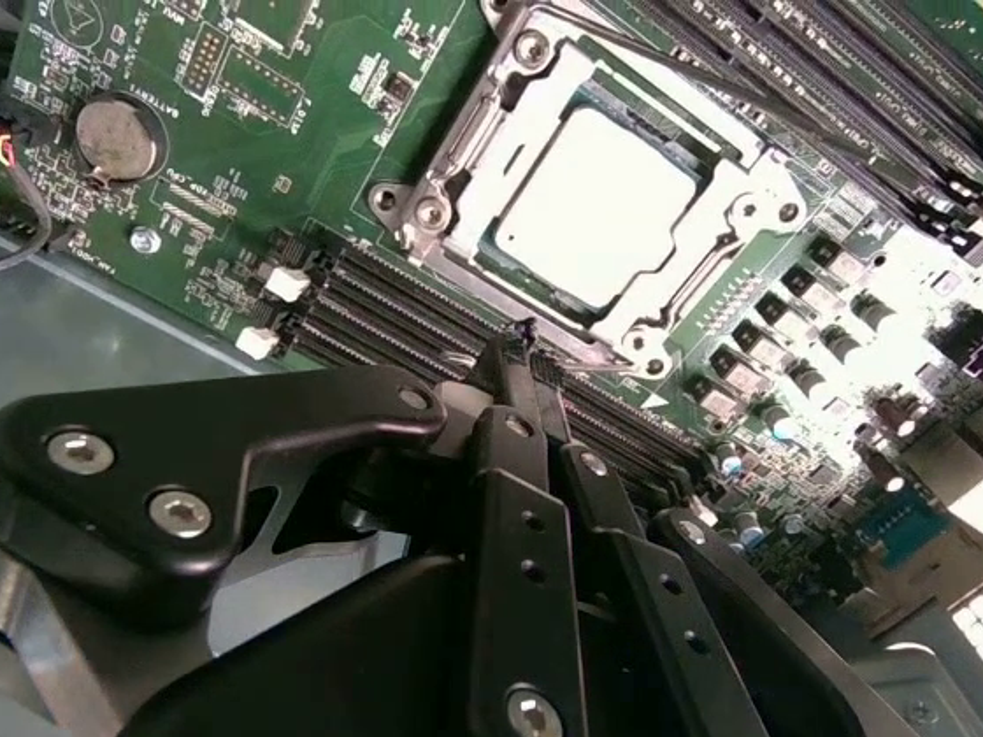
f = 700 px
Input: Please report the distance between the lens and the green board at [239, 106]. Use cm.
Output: 17.7 cm
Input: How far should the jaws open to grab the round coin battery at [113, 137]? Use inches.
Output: 0.9 in
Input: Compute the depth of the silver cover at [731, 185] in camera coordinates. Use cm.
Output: 17.8 cm
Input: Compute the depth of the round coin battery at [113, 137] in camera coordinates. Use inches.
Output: 6.9 in
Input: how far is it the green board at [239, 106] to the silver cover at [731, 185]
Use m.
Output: 0.128 m
